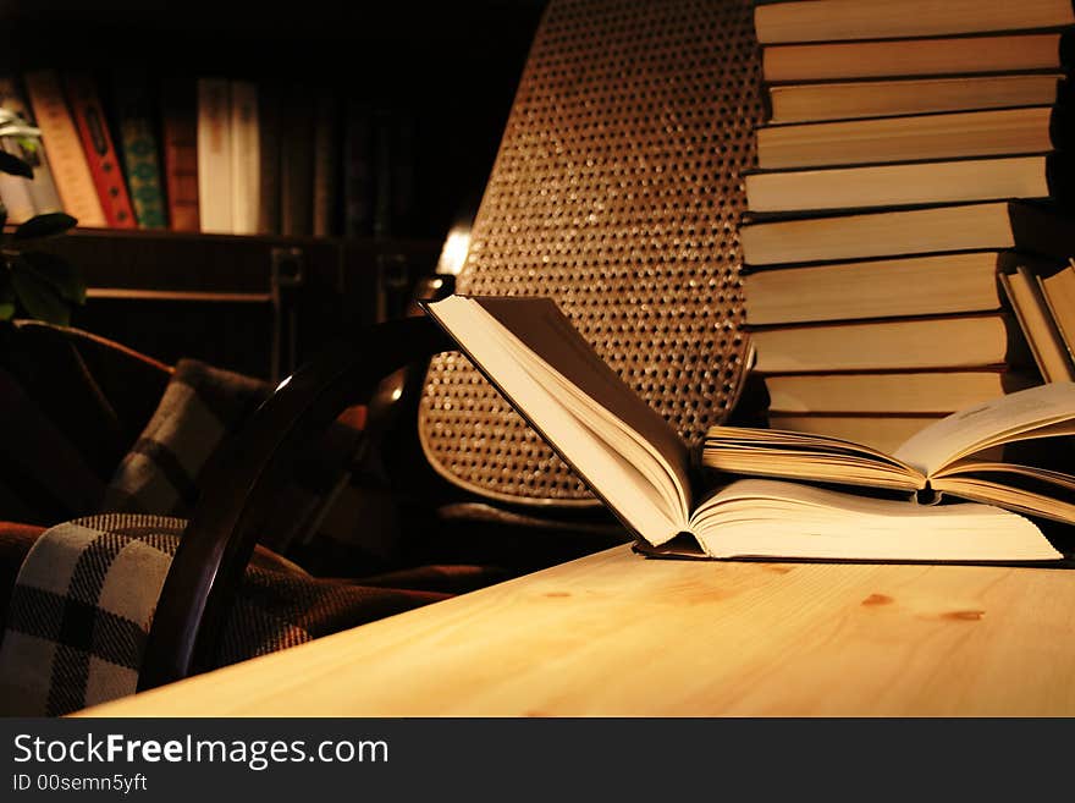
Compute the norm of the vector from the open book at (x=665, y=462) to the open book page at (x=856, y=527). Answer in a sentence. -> The distance from the open book at (x=665, y=462) to the open book page at (x=856, y=527) is 7.4 cm.
